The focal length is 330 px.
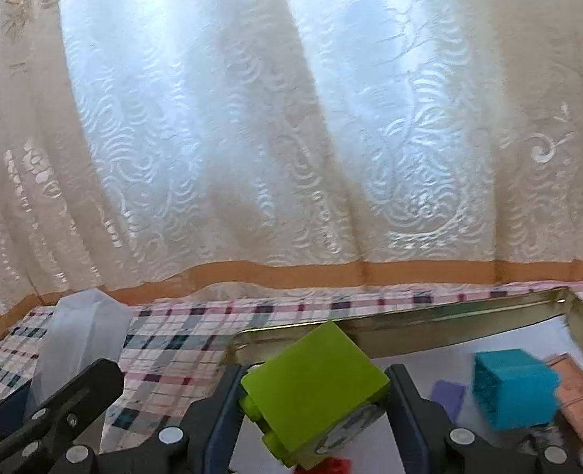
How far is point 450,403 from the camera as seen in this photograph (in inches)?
5.96

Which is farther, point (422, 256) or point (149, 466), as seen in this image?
point (422, 256)

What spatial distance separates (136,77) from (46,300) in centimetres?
45.4

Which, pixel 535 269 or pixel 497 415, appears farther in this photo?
pixel 535 269

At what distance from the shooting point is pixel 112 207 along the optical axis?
36.5cm

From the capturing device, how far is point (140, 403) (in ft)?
0.83

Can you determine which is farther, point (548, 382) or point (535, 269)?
point (535, 269)

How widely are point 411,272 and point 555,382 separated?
215 mm

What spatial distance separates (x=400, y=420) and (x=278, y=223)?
10.86 inches

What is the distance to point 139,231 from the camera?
38.1 cm

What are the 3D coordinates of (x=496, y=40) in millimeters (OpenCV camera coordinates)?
(176, -187, 218)

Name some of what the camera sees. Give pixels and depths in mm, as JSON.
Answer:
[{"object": "green block", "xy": [316, 389], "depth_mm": 93}, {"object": "blue block", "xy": [515, 395], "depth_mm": 132}]

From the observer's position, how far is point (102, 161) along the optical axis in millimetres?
334

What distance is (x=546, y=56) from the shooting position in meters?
0.20

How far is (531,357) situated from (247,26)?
337 millimetres

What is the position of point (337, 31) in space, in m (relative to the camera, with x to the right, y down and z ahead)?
(0.036, -0.185, 0.252)

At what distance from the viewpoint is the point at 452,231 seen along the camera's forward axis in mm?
302

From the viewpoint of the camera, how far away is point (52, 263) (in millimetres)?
453
